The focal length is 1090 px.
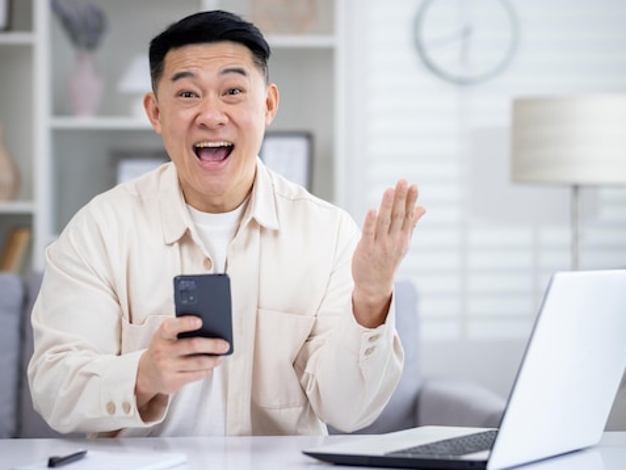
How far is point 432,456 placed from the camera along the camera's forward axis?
1.29 metres

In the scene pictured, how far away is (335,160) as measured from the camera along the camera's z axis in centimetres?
393

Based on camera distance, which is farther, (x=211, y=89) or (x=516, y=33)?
(x=516, y=33)

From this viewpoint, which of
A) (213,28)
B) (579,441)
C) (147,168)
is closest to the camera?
(579,441)

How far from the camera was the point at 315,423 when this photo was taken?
1876mm

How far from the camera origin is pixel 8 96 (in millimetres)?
4077

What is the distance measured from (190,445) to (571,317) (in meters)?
0.54

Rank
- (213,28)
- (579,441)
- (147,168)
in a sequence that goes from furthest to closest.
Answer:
(147,168)
(213,28)
(579,441)

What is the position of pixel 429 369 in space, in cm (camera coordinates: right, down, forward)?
(44, 51, 410)

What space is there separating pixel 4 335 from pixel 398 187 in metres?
1.64

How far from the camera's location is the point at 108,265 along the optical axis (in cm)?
184

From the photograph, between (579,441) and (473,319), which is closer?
(579,441)

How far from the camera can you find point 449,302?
4.10 meters

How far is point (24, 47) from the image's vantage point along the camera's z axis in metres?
4.04

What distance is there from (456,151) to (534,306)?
0.66m

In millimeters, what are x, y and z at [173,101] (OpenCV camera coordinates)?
(-236, -226, 1842)

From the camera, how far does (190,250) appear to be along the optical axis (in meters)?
1.88

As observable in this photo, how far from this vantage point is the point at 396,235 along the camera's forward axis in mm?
1490

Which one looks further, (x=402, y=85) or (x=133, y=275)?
(x=402, y=85)

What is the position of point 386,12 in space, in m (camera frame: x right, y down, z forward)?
(0.28, -0.84, 4.08)

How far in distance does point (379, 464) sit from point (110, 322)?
0.66 metres

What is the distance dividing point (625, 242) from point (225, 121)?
268cm

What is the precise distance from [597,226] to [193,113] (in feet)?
8.68
